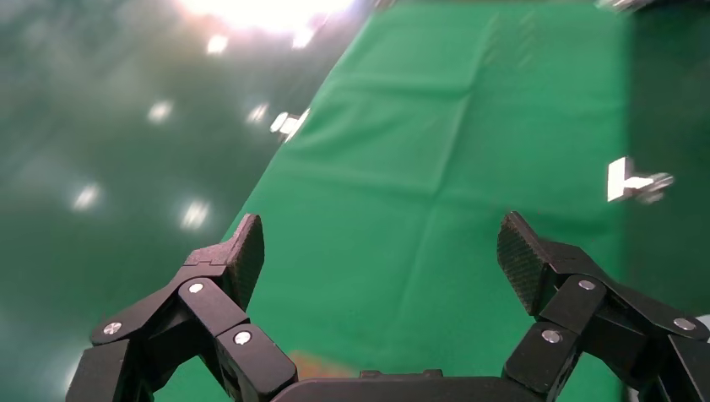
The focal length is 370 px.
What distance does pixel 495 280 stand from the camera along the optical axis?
1.614 ft

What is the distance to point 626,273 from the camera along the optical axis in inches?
18.90

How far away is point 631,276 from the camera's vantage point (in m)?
0.478

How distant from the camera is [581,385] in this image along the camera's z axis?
40.4cm

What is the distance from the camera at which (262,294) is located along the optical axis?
0.512 metres

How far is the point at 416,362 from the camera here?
17.58 inches
